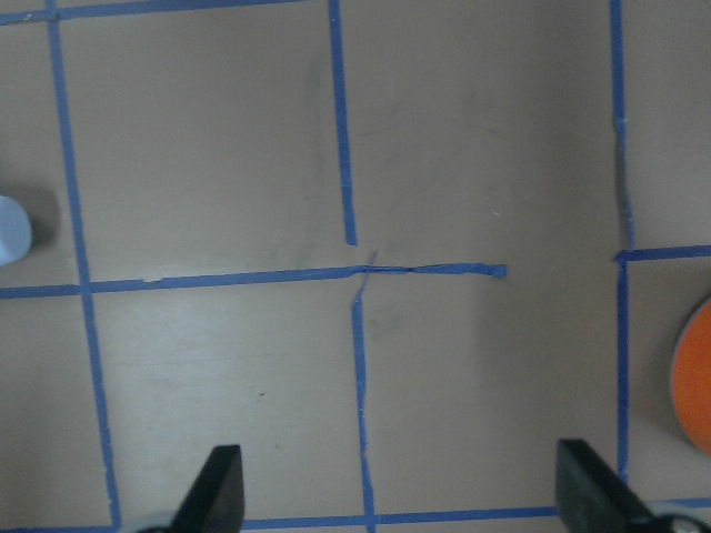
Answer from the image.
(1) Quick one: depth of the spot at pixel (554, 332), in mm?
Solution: 466
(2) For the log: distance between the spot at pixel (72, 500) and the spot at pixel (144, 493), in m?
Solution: 0.071
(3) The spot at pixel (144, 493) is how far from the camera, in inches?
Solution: 19.3
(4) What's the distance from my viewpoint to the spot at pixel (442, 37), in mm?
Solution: 439
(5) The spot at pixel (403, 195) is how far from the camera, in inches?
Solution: 17.9
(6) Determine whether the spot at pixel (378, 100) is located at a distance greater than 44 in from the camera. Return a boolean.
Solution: False
